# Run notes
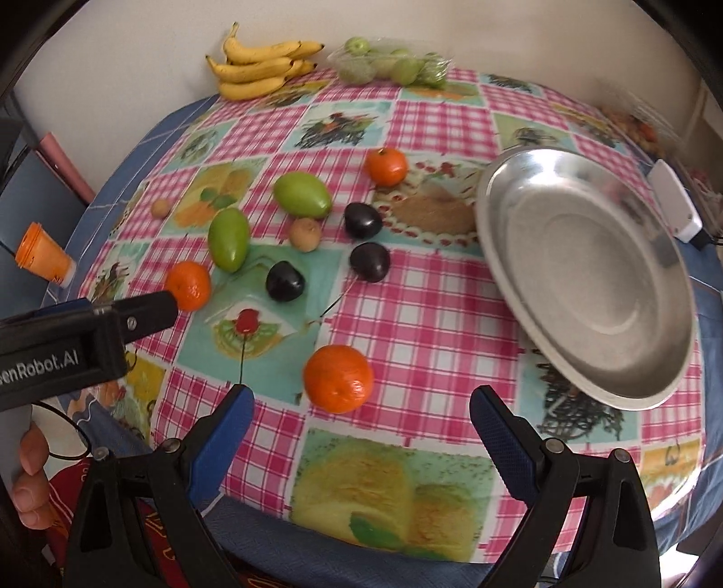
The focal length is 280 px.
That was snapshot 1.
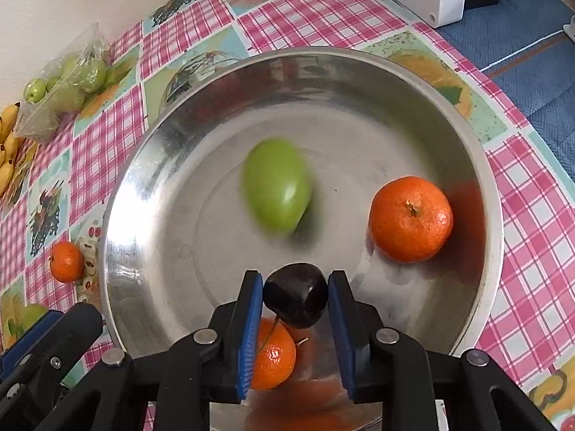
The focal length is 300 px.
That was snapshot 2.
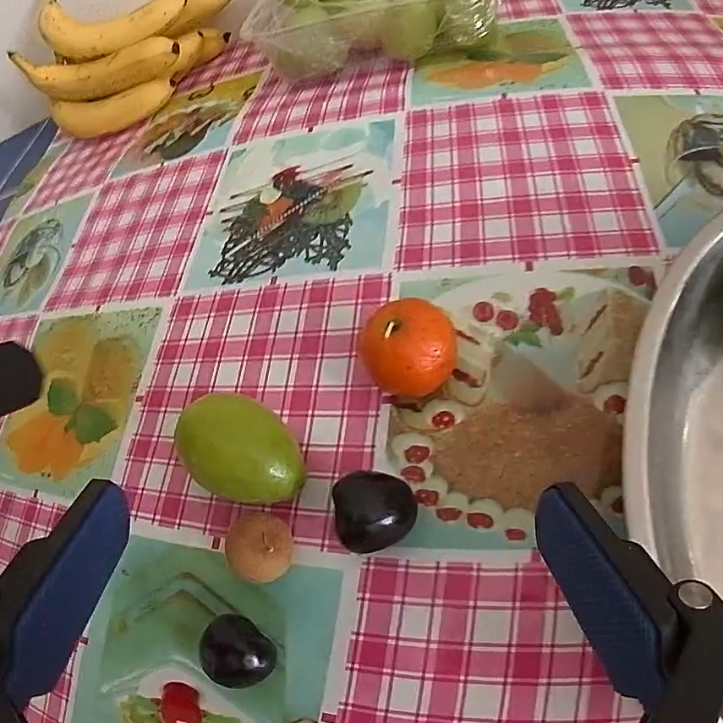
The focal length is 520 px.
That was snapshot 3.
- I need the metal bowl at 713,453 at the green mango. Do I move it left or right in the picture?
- Left
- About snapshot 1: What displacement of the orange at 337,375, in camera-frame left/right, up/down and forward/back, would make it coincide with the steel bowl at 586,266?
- Right: 7.6 inches, up: 2.6 inches and forward: 1.3 inches
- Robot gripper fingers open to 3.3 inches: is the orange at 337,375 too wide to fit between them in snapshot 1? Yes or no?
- No
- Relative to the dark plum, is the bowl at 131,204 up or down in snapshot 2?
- Up
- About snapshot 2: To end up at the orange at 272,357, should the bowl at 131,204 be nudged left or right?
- Right
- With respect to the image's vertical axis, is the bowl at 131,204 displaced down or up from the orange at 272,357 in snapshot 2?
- Up
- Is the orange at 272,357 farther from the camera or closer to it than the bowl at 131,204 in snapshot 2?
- Closer
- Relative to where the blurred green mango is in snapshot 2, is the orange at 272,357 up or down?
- Down
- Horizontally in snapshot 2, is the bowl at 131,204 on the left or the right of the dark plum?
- Left
